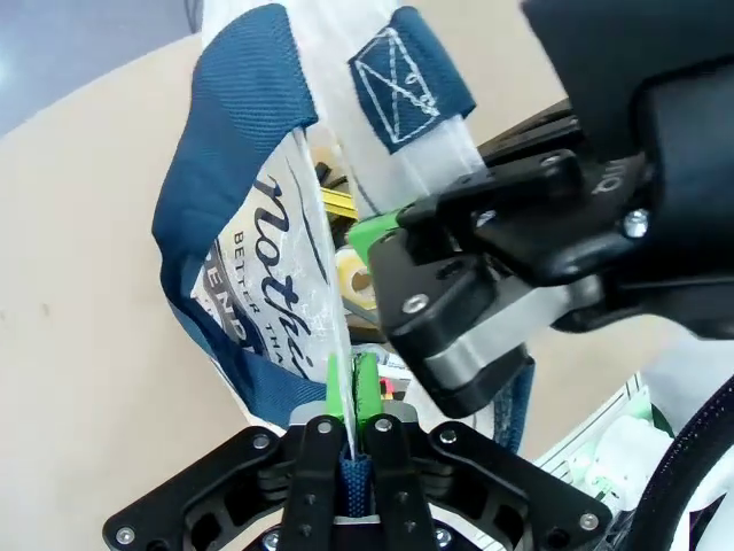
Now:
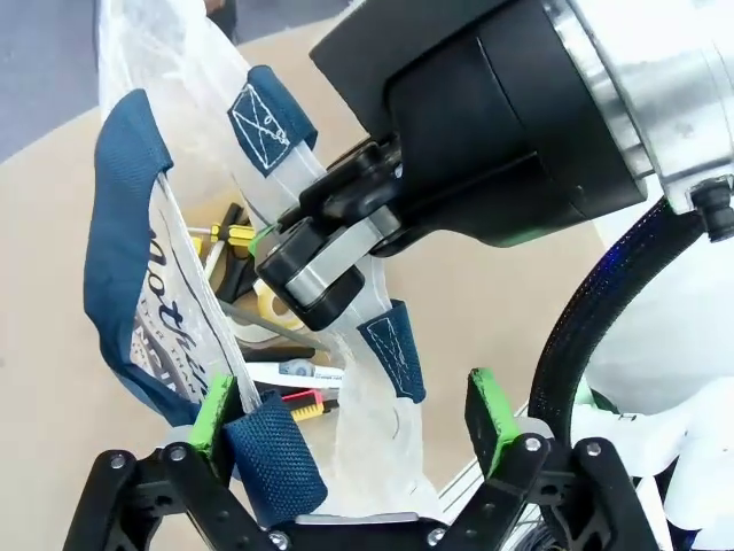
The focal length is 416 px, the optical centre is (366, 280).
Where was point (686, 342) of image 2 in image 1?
out of view
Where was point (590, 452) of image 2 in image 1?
on the gripper
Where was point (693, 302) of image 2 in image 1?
out of view
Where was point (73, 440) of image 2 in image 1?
[115, 394]
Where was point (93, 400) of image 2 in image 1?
[141, 355]
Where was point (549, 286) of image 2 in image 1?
hidden
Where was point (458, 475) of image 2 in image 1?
hidden
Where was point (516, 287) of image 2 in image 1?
hidden
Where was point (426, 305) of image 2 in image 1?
hidden
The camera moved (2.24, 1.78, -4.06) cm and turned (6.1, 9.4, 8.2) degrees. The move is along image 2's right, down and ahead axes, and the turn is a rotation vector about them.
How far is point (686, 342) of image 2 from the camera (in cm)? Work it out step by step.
Match in image 1: out of view, so can't triangulate
Depth by eye ≈ 59.5 cm
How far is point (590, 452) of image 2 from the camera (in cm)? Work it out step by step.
Match in image 1: it moves with the camera, so can't triangulate
Depth by eye ≈ 9.2 cm
